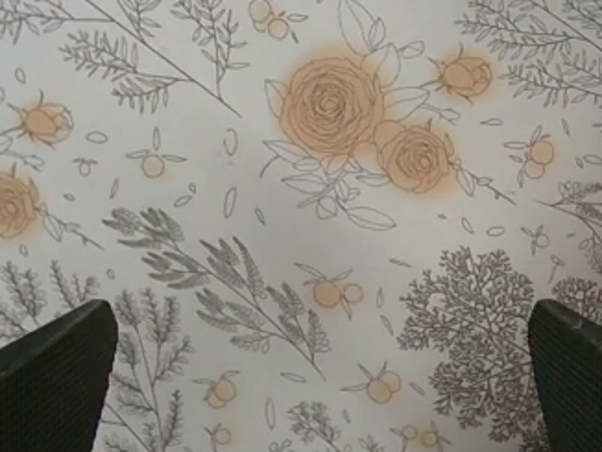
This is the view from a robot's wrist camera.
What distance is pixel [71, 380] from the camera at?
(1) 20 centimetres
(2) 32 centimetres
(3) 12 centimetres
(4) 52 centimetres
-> 3
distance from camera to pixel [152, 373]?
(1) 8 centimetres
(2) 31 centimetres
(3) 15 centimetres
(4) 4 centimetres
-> 2
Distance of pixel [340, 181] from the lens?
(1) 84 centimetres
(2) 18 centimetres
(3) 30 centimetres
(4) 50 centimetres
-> 3
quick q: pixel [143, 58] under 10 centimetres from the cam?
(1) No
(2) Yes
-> 1
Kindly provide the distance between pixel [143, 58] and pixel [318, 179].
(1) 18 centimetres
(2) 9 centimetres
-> 2
